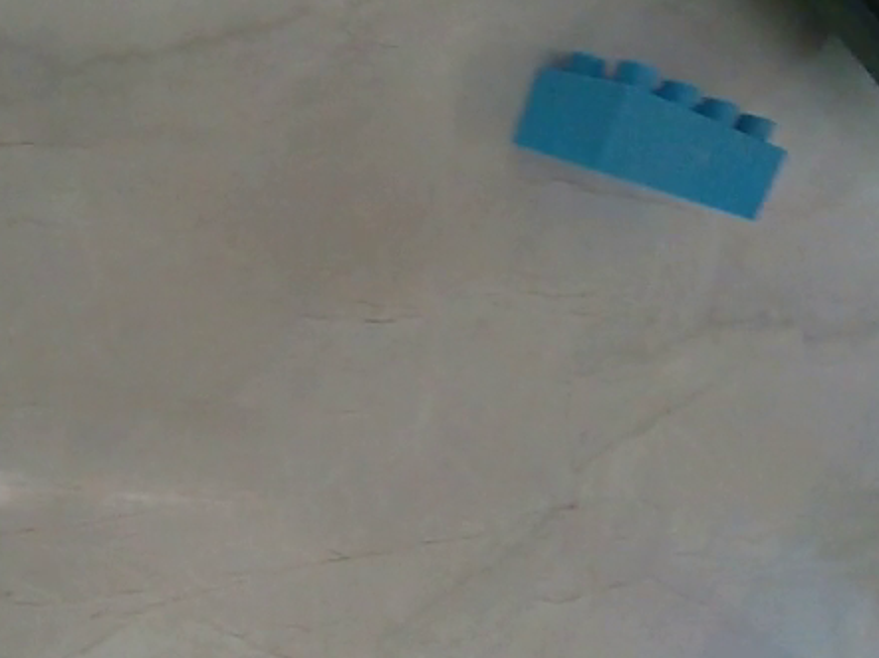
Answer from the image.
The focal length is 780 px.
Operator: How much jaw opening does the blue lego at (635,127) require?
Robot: 2.5 cm.
